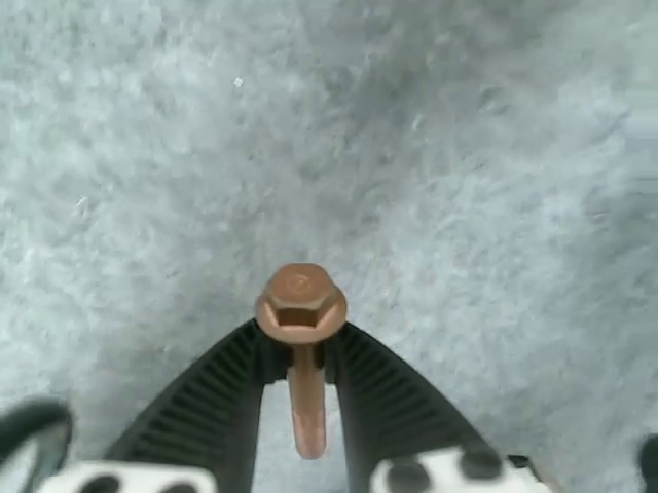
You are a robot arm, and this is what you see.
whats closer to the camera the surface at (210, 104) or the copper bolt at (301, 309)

the copper bolt at (301, 309)

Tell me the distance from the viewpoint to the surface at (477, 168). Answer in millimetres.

214 mm

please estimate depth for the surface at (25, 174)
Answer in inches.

7.6 in

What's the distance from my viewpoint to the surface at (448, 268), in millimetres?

228 mm

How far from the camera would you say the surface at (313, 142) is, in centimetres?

20.2 cm

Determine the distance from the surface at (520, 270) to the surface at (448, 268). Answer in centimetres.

3.7 cm

